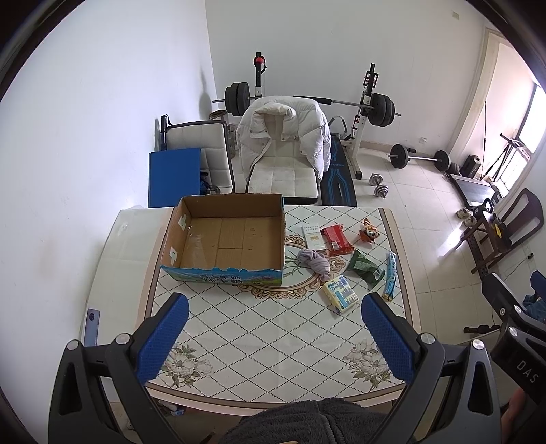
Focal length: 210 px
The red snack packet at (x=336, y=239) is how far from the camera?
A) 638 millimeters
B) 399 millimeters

A) 638 millimeters

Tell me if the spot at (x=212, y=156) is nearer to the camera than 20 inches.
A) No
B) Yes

A) No

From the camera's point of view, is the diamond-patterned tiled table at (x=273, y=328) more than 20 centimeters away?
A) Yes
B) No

A) Yes

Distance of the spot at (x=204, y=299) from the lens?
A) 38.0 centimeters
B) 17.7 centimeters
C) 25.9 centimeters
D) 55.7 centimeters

D) 55.7 centimeters

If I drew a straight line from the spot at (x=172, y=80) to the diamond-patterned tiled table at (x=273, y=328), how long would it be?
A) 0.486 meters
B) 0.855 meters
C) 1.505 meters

C) 1.505 meters

